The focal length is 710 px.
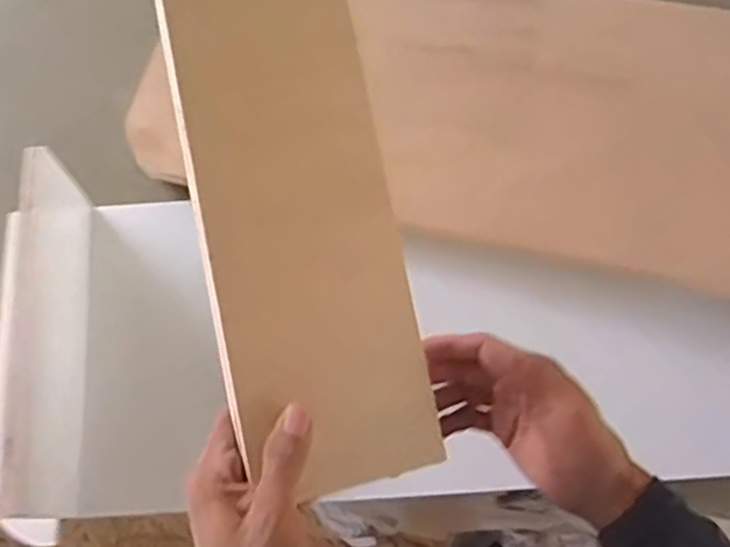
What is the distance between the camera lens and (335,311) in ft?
1.431

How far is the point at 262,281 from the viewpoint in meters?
0.419

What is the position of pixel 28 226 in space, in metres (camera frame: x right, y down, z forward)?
(-0.285, -0.040, 0.581)

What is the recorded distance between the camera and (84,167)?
74.0 centimetres

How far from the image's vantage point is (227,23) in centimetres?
40.6

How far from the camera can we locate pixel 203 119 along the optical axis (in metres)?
0.405

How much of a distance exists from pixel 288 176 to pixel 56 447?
0.332 metres

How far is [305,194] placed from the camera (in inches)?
17.00

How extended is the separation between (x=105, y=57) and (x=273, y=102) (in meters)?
0.522

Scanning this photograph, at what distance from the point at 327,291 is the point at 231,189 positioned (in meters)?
0.085

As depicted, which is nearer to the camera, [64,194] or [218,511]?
[218,511]

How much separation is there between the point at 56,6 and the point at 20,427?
606 mm

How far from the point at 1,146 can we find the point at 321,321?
556mm

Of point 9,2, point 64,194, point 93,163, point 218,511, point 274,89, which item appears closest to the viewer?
point 218,511

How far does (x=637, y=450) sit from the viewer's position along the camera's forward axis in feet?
2.235

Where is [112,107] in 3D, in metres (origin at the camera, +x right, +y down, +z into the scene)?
(-0.287, -0.188, 0.784)

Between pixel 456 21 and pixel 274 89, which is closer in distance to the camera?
pixel 274 89

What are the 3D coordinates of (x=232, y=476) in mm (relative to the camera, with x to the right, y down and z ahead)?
(-75, 112, 390)

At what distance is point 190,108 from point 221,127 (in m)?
0.021

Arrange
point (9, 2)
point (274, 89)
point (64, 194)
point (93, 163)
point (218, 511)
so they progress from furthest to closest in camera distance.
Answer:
point (9, 2) > point (93, 163) > point (64, 194) > point (274, 89) > point (218, 511)

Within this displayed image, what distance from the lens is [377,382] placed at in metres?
0.439

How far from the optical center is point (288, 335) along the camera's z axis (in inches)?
16.61

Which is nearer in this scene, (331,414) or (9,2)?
(331,414)
